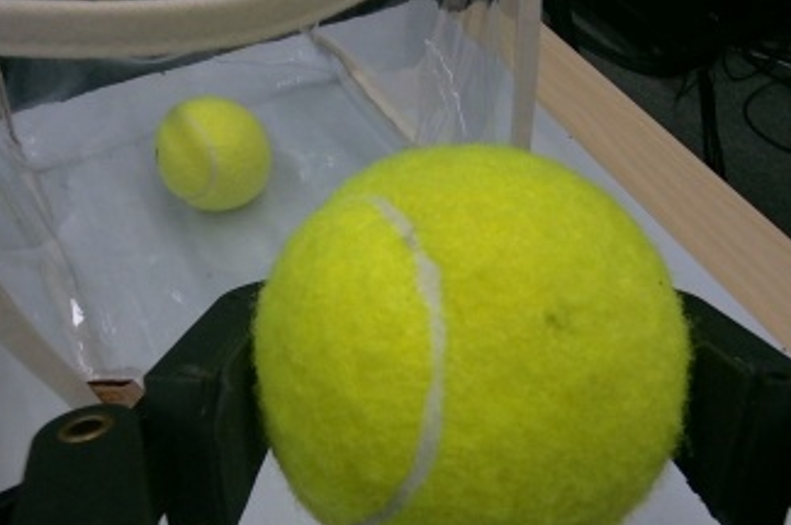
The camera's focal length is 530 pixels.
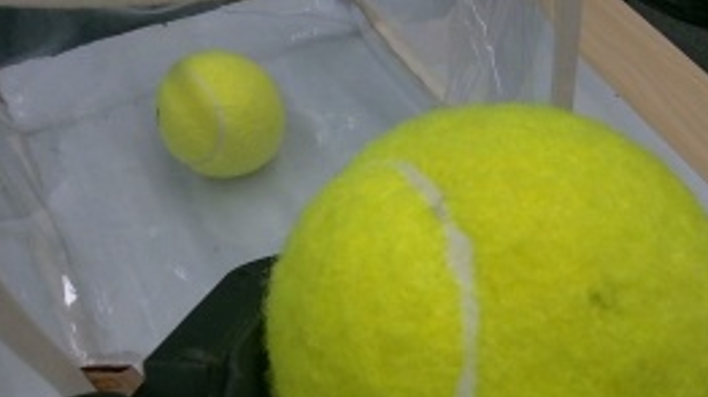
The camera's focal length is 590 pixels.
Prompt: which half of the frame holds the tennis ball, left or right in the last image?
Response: Left

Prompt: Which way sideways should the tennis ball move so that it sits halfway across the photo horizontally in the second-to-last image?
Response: Right

